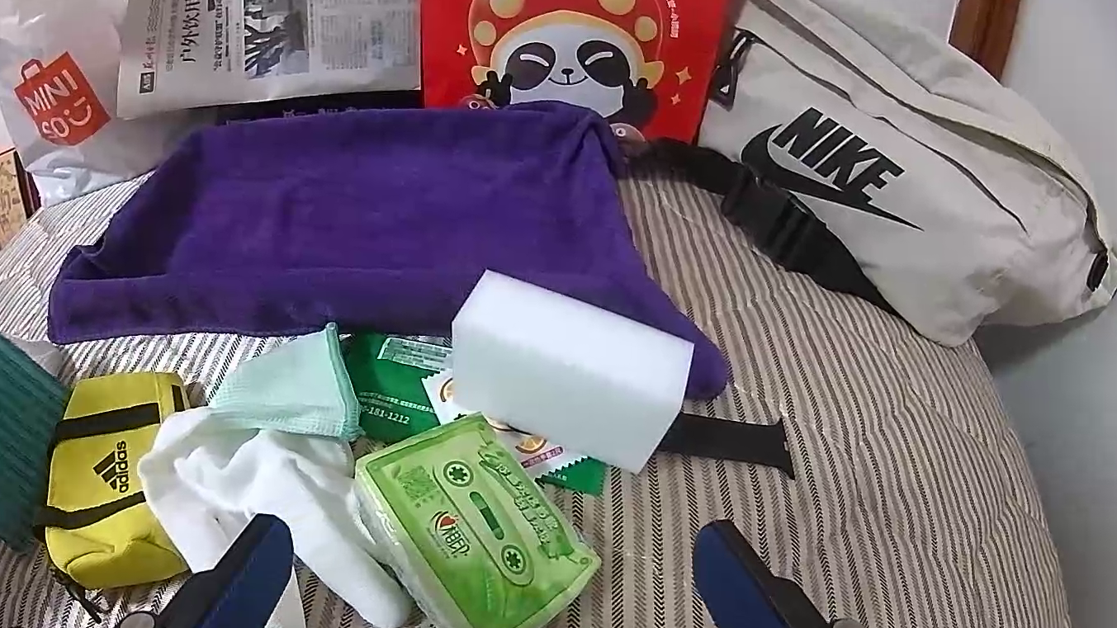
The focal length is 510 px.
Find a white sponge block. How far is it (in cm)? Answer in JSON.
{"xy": [575, 375], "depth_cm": 16.6}
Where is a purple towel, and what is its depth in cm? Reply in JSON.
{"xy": [373, 219], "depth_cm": 30.7}
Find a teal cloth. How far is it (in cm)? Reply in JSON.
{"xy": [295, 386], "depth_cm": 20.0}
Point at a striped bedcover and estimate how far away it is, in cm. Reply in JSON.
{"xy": [910, 524], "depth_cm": 18.1}
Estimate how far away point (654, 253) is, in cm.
30.1
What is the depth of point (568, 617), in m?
0.165
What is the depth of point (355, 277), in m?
0.220
